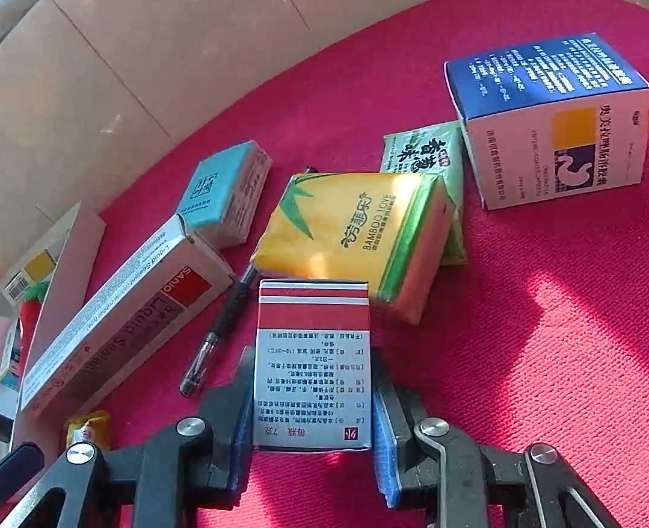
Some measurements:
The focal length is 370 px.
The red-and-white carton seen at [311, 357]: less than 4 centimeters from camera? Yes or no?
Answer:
no
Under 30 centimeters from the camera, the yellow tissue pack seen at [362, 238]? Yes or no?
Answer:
yes
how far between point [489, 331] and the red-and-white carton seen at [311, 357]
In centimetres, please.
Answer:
6.8 centimeters
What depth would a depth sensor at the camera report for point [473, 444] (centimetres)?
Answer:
7.1 centimeters
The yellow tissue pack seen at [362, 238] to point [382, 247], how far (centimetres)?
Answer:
0.9 centimeters
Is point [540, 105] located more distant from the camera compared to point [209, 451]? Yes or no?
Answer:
yes
